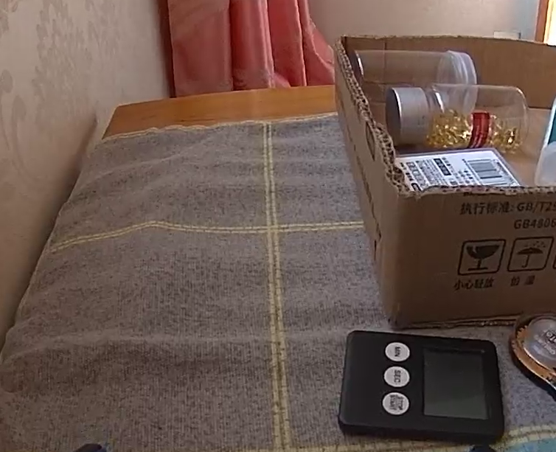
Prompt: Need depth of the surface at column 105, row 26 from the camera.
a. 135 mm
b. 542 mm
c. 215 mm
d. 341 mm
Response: b

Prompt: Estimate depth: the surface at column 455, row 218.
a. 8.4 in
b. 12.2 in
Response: a

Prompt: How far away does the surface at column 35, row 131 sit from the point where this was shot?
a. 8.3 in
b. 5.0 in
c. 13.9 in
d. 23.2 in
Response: c

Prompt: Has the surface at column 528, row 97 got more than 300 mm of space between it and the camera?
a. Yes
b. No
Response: a

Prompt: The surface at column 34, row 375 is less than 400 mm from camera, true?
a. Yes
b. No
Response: a

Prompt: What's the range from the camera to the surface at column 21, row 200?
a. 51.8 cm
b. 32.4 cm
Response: b

